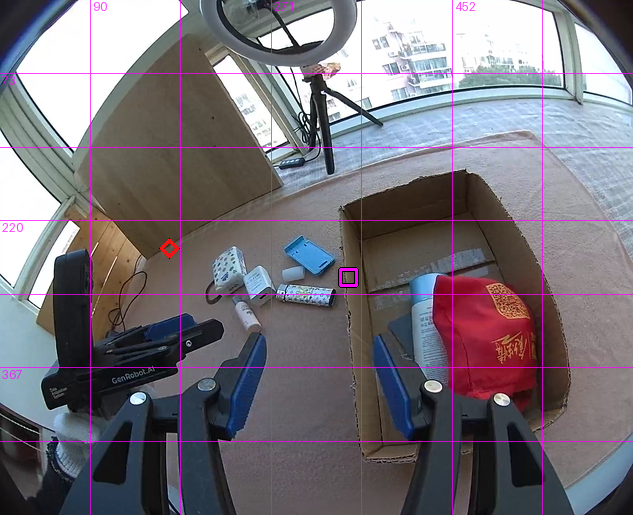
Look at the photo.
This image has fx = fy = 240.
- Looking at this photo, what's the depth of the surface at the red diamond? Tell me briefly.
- Maybe 613 millimeters.
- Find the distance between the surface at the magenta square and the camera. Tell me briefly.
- Depth: 224 millimeters.
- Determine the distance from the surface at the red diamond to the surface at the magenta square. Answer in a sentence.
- It's about 606 millimeters.
